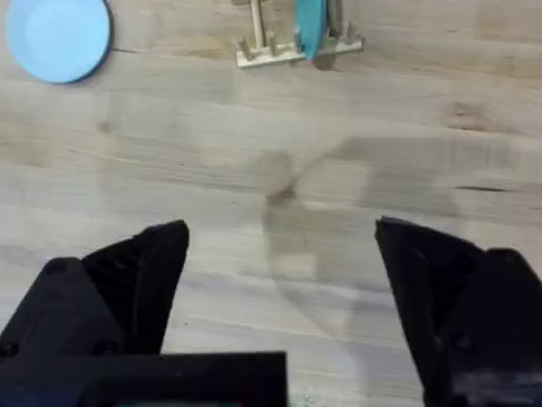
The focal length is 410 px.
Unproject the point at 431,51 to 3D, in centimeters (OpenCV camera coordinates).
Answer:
(16.4, -15.5, 41.6)

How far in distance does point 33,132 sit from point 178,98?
6.68 inches

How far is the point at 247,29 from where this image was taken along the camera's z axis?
0.432m

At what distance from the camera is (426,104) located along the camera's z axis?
420 millimetres

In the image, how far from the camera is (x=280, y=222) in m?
0.444

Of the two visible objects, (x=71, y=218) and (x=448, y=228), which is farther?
(x=71, y=218)

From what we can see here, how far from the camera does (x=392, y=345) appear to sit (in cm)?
44.2

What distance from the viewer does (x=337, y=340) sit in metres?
0.447

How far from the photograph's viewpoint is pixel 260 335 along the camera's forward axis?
17.91 inches

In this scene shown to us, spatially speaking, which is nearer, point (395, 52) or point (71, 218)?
point (395, 52)

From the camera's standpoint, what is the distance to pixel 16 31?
0.449 m

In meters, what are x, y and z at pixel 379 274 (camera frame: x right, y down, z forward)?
(0.116, 0.075, 0.437)

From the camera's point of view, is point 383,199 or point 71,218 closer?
point 383,199

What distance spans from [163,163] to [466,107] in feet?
1.062

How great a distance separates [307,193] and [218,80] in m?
0.153

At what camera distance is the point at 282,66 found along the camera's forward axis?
43.1 cm

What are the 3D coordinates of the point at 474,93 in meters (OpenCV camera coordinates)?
(0.208, -0.112, 0.415)

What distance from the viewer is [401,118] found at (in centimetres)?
42.4

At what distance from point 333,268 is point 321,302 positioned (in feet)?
0.129

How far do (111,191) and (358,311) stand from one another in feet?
0.983
